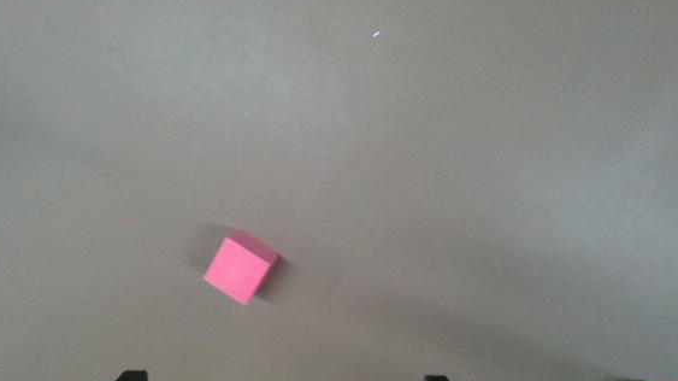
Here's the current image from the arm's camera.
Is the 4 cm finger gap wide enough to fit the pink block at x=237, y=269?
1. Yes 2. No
2
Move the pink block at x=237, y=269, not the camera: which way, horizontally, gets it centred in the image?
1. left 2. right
2
